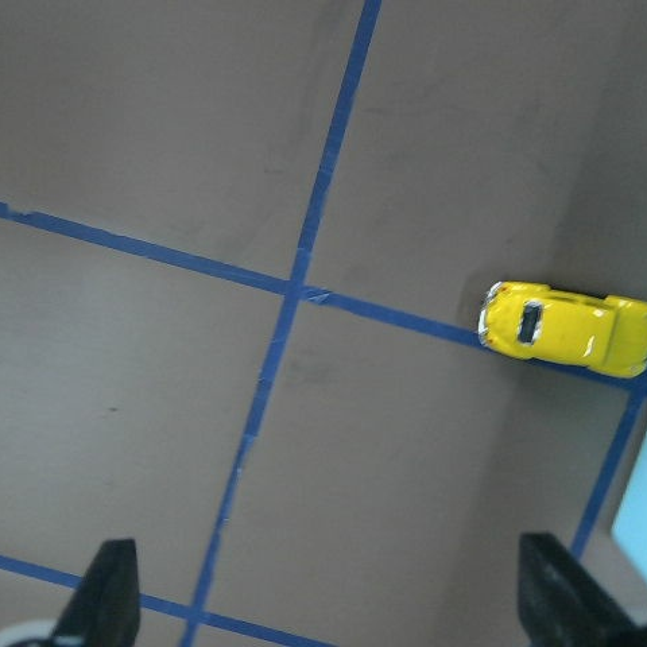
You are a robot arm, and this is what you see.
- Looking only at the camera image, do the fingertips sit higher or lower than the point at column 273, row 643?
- The fingertips are higher in the camera image.
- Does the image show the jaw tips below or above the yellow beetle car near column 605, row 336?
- In the image, the jaw tips are below the yellow beetle car near column 605, row 336.
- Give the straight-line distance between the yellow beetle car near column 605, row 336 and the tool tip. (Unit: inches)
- Looks like 11.1 inches.
